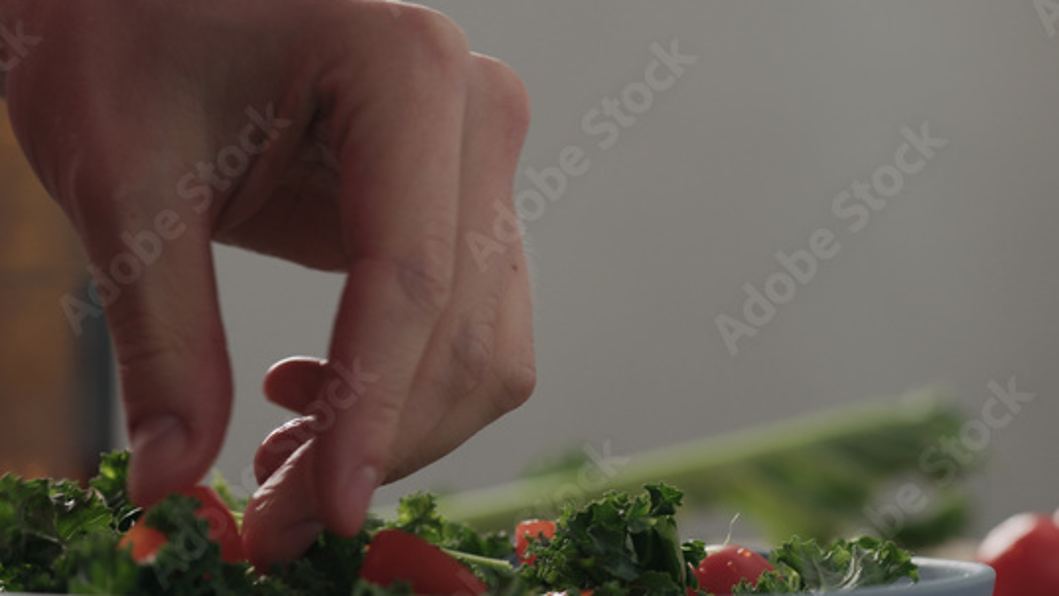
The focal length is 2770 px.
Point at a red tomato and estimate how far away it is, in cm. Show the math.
Position in the image: (417, 567)
Opposite edges: (365, 549), (488, 589)
Size in the image = √((488 − 365)² + (589 − 549)²) = 129 px
Physical size ≈ 2.6 cm
Depth = focal length × physical size ÷ size in the image = 2770 × 2.6 ÷ 129 = 55.8 cm
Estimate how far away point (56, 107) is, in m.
0.574
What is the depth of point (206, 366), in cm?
55.5
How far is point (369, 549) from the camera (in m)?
0.553
